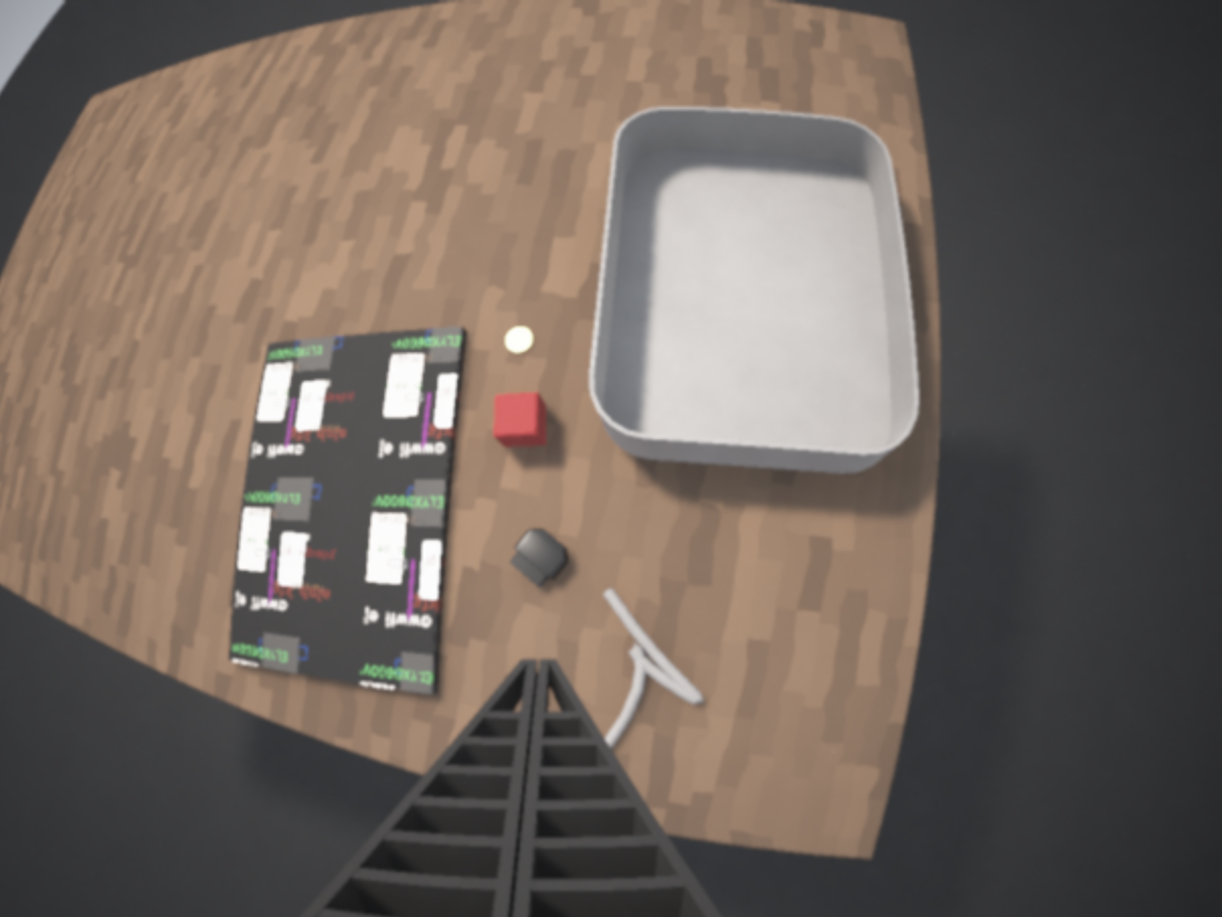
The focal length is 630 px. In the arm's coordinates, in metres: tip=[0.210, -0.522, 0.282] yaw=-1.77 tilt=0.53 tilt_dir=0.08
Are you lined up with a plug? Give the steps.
Plug: at (539, 555)
Spot straight below the gripper: (629, 633)
Error right in the picture ~ -0.053 m
Error up in the picture ~ 0.049 m
Picture right, in the arm's axes = (cos(yaw), sin(yaw)) = (cos(-1.77), sin(-1.77)) = (-0.198, -0.980)
Picture up, in the arm's axes = (-sin(yaw), cos(yaw)) = (0.980, -0.198)
Move = error right * picture right + error up * picture up = -0.053 * (-0.198, -0.980) + 0.049 * (0.980, -0.198) = (0.059, 0.042) m
New position = tip + move = (0.210, -0.522) + (0.059, 0.042) = (0.269, -0.480) m
Length of the move = sqrt(0.059**2 + 0.042**2) = 0.072 m
Lined up (within 0.02 m)? 0.072 >= 0.02, so no
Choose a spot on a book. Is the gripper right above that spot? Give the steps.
Book: at (348, 509)
Spot straight below the gripper: (629, 633)
Error right in the picture ~ -0.188 m
Error up in the picture ~ 0.082 m
Picture right, in the arm's axes = (cos(yaw), sin(yaw)) = (cos(-1.77), sin(-1.77)) = (-0.198, -0.980)
Picture up, in the arm's axes = (-sin(yaw), cos(yaw)) = (0.980, -0.198)
Move = error right * picture right + error up * picture up = -0.188 * (-0.198, -0.980) + 0.082 * (0.980, -0.198) = (0.118, 0.168) m
New position = tip + move = (0.210, -0.522) + (0.118, 0.168) = (0.328, -0.354) m
Length of the move = sqrt(0.118**2 + 0.168**2) = 0.205 m
Lined up (within 0.02 m)? 0.205 >= 0.02, so no
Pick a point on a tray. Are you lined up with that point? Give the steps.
Tray: at (753, 292)
Spot straight below the gripper: (629, 633)
Error right in the picture ~ 0.092 m
Error up in the picture ~ 0.221 m
Picture right, in the arm's axes = (cos(yaw), sin(yaw)) = (cos(-1.77), sin(-1.77)) = (-0.198, -0.980)
Picture up, in the arm's axes = (-sin(yaw), cos(yaw)) = (0.980, -0.198)
Move = error right * picture right + error up * picture up = 0.092 * (-0.198, -0.980) + 0.221 * (0.980, -0.198) = (0.198, -0.134) m
New position = tip + move = (0.210, -0.522) + (0.198, -0.134) = (0.408, -0.656) m
Length of the move = sqrt(0.198**2 + (-0.134)**2) = 0.239 m
Lined up (within 0.02 m)? 0.239 >= 0.02, so no
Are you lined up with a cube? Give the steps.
Cube: at (520, 420)
Spot straight below the gripper: (629, 633)
Error right in the picture ~ -0.061 m
Error up in the picture ~ 0.131 m
Picture right, in the arm's axes = (cos(yaw), sin(yaw)) = (cos(-1.77), sin(-1.77)) = (-0.198, -0.980)
Picture up, in the arm's axes = (-sin(yaw), cos(yaw)) = (0.980, -0.198)
Move = error right * picture right + error up * picture up = -0.061 * (-0.198, -0.980) + 0.131 * (0.980, -0.198) = (0.140, 0.034) m
New position = tip + move = (0.210, -0.522) + (0.140, 0.034) = (0.350, -0.488) m
Length of the move = sqrt(0.140**2 + 0.034**2) = 0.144 m
Lined up (within 0.02 m)? 0.144 >= 0.02, so no
